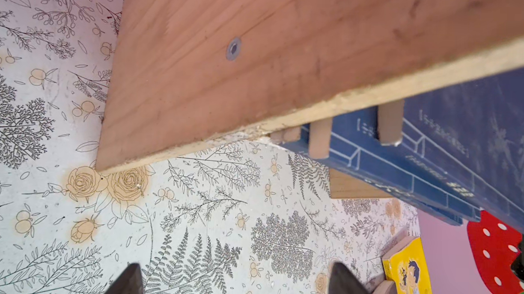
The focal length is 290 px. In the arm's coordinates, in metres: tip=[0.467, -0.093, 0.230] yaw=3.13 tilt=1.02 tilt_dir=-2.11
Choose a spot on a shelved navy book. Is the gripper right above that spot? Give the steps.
Shelved navy book: at (488, 128)
Where the gripper would land: (84, 243)
Gap right in the picture ≈ 0.126 m
Gap up in the picture ≈ 0.058 m
Picture right, in the arm's axes = (cos(yaw), sin(yaw)) = (cos(3.13), sin(3.13)) = (-1.000, 0.012)
Picture up, in the arm's axes = (-sin(yaw), cos(yaw)) = (-0.012, -1.000)
Move = gap right · picture right + gap up · picture up = 0.126 · (-1.000, 0.012) + 0.058 · (-0.012, -1.000) = (-0.127, -0.056) m
Goal = tip + move = (0.467, -0.093) + (-0.127, -0.056) = (0.340, -0.149) m
Length of the move = √((-0.127)² + (-0.056)²) = 0.139 m
Lined up (within 0.02 m)? 0.139 ≥ 0.02, so no
